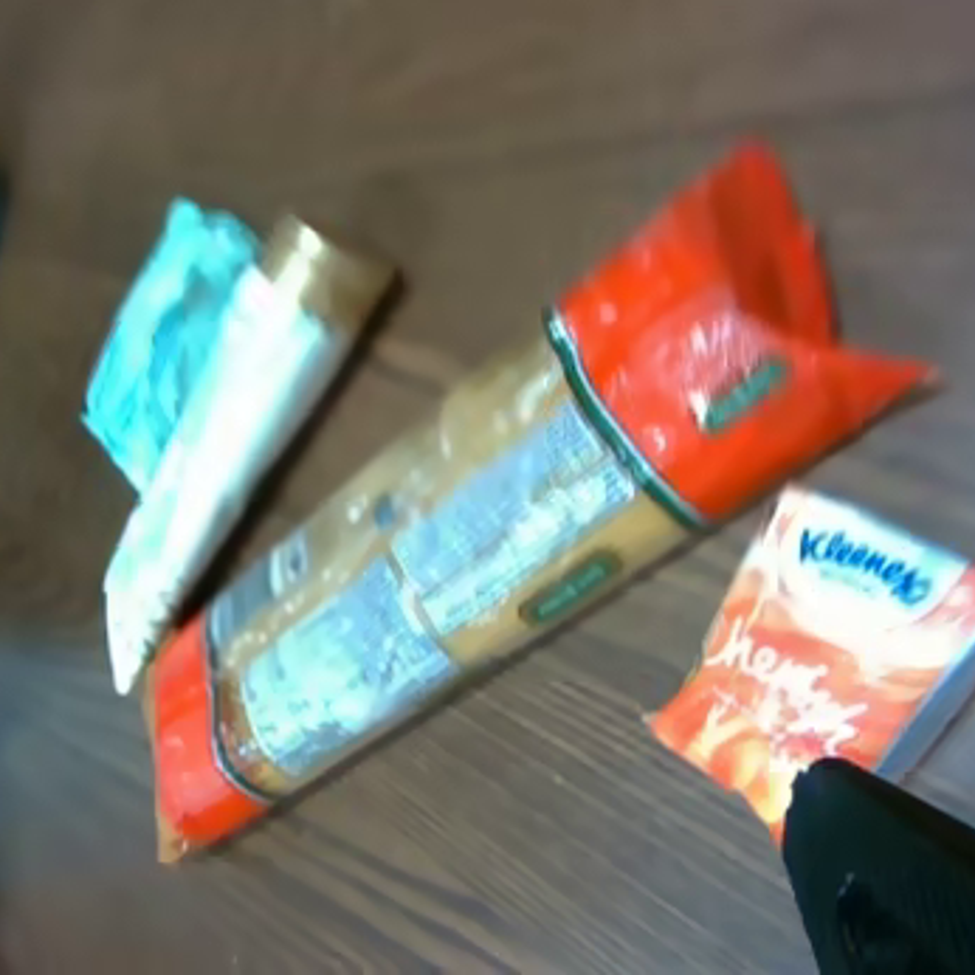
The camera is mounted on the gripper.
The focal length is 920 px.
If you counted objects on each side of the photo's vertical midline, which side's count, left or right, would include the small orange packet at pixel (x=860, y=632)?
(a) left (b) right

b

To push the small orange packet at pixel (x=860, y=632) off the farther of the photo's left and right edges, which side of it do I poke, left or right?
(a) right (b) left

a

